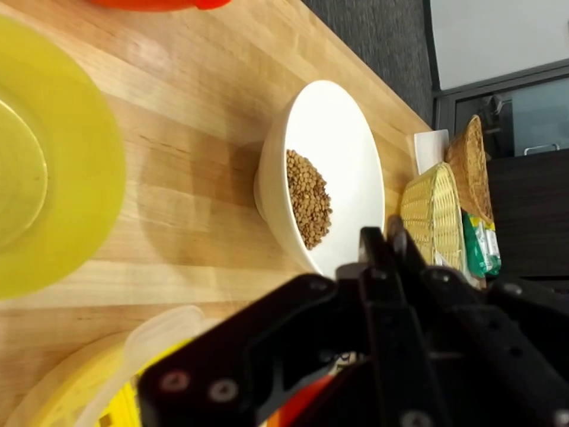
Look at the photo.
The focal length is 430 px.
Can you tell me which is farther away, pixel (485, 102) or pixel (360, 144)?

Pixel (485, 102).

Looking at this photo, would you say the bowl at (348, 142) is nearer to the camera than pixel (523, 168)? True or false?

True.

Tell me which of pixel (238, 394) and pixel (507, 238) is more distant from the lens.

Pixel (507, 238).

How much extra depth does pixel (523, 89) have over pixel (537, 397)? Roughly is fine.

3917 millimetres.

